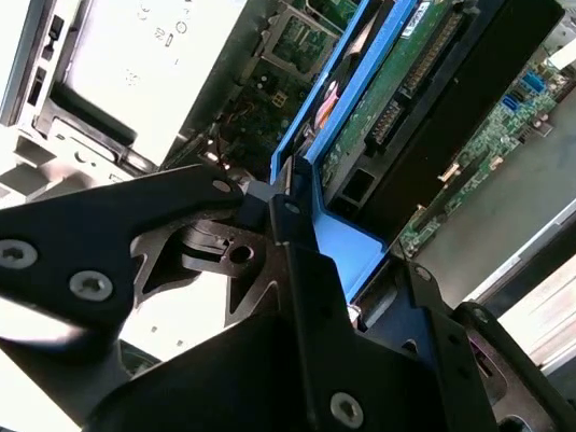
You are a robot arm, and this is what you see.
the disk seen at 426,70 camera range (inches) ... 4.7
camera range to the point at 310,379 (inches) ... 2.6
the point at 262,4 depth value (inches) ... 11.5
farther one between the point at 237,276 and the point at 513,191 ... point at 513,191
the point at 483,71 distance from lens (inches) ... 4.5
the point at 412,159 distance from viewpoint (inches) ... 4.9
